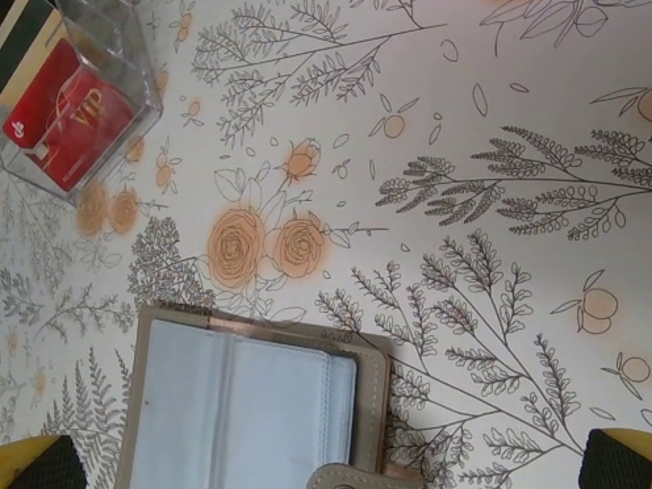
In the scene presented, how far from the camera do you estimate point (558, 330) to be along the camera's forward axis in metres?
0.16

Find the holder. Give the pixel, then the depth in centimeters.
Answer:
[232, 433], 22.4 centimeters

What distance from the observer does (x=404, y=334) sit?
18.8 cm

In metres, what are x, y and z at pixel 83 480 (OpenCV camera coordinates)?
(-0.046, 0.044, 0.094)

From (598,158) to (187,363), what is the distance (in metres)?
0.19

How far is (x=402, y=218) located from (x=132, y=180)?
193 mm

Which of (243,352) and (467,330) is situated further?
(243,352)

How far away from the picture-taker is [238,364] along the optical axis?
0.736 feet

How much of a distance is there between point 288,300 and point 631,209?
0.14 m

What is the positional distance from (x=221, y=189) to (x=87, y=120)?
0.11 metres

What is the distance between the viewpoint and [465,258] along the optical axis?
0.18 m

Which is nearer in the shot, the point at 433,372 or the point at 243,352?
the point at 433,372

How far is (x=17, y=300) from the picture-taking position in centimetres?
39.6

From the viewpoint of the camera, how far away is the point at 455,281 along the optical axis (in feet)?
0.59

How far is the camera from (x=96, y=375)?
31.3 centimetres

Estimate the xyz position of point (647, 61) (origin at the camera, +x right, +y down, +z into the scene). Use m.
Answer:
(0.095, -0.054, 0.151)

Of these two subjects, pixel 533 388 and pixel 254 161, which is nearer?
pixel 533 388

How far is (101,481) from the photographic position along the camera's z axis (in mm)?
296
